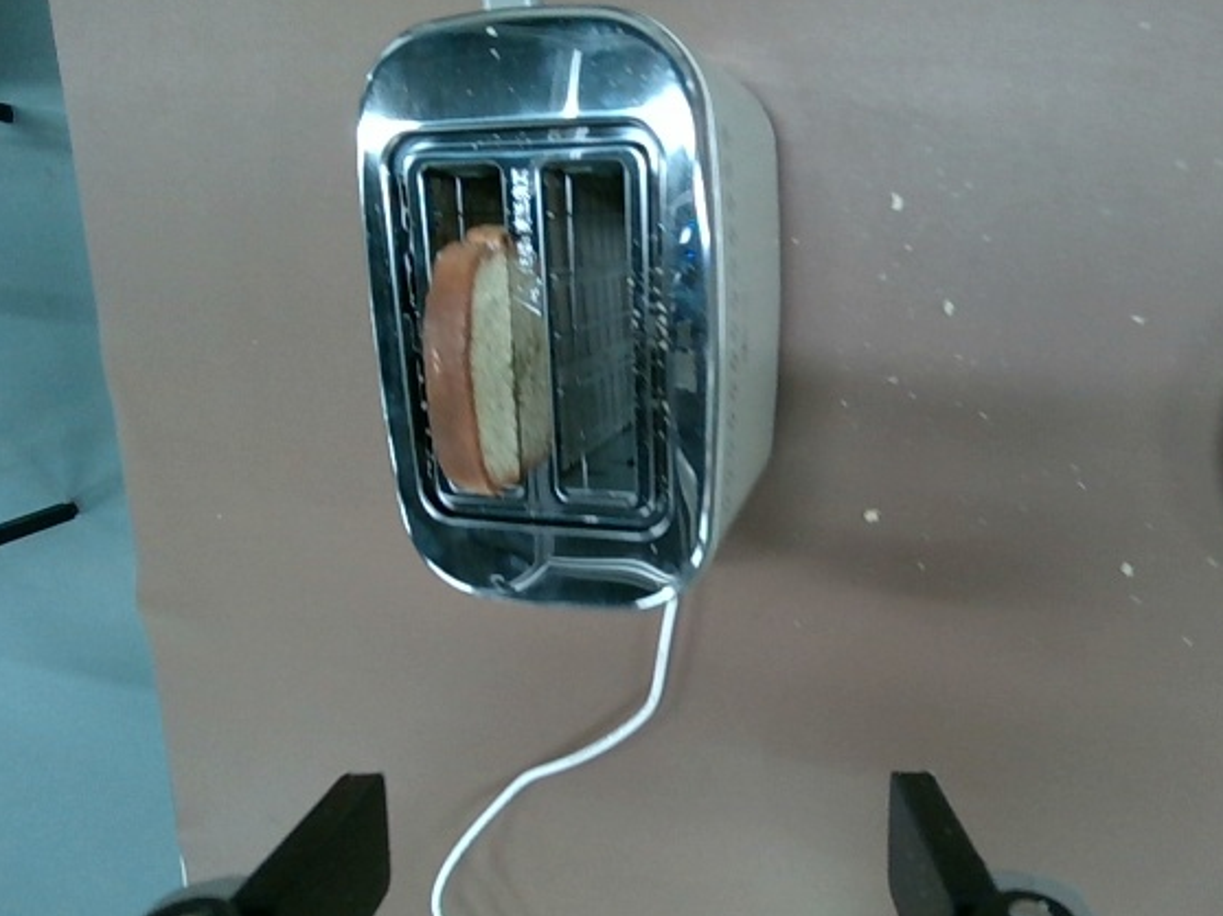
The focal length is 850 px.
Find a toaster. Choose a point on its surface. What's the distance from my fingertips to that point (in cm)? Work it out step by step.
Where the fingertips would meet: at (642, 790), depth ~ 16.4 cm
Toaster: at (568, 130), depth ~ 32.2 cm
Forward = object depth - fingertip depth = 32.2 - 16.4 = 15.8 cm
Right of the fingertips ~ -3.8 cm
Down from the fingertips ~ -19.1 cm
Distance = sqrt(forward**2 + right**2 + down**2) = sqrt(15.8**2 + (-3.8)**2 + (-19.1)**2) = 25.1 cm
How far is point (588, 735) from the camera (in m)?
0.62
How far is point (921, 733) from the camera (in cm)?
55.8
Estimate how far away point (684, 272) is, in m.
0.33
